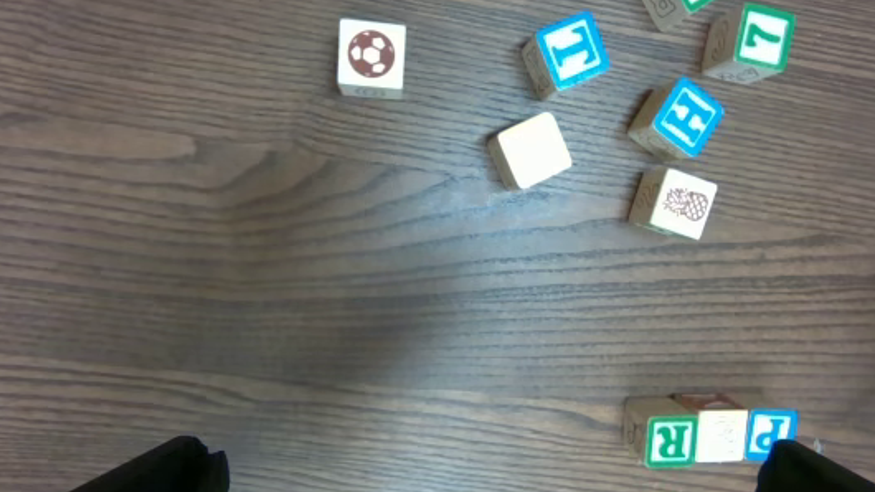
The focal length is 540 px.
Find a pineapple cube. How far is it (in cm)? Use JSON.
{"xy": [674, 197], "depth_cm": 27.9}
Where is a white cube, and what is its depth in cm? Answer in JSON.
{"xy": [368, 40], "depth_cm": 24.8}
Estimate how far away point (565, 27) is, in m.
0.259
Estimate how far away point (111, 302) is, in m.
0.275
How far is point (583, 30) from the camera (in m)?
0.261
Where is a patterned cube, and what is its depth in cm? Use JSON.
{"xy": [563, 53], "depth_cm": 26.1}
